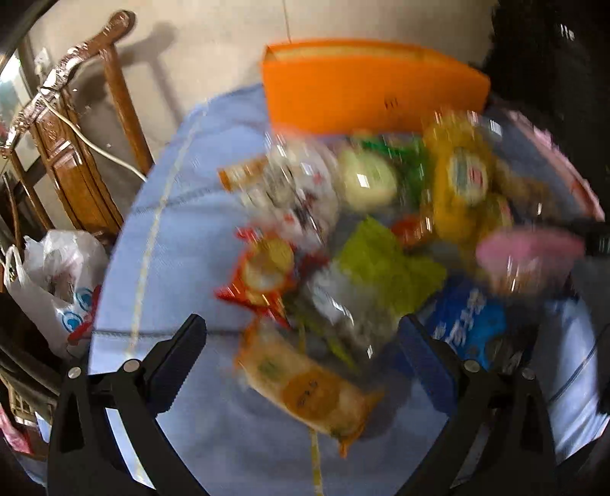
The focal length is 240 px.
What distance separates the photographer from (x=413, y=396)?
0.124 metres

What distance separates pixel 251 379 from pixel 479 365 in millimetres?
115

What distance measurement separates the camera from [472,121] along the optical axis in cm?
17.4

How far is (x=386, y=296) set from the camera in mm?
151

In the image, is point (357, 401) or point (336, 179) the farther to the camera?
point (336, 179)

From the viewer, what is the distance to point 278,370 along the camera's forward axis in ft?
0.396

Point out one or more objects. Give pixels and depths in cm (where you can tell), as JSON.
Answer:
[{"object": "red packet", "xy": [263, 274], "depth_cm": 16.1}, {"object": "white plastic bag", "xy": [50, 282]}, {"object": "carved wooden chair", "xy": [76, 152]}, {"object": "tan-orange packet", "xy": [309, 389], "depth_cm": 11.4}, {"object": "orange box", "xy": [366, 87], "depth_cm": 22.9}]

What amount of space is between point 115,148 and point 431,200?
76.9 centimetres

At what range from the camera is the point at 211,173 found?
27.3 centimetres

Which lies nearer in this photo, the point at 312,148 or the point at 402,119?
the point at 312,148

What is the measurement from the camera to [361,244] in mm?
169

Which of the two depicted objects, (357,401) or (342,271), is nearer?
(357,401)

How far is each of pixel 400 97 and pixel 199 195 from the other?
28.4cm

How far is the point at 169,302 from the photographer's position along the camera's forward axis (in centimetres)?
18.1

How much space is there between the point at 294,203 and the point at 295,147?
0.051 meters

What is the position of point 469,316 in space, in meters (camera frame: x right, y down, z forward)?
(0.116, 0.044, 0.127)

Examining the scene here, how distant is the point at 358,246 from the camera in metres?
0.168

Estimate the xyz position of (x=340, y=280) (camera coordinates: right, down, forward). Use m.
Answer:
(0.026, 0.019, 0.156)
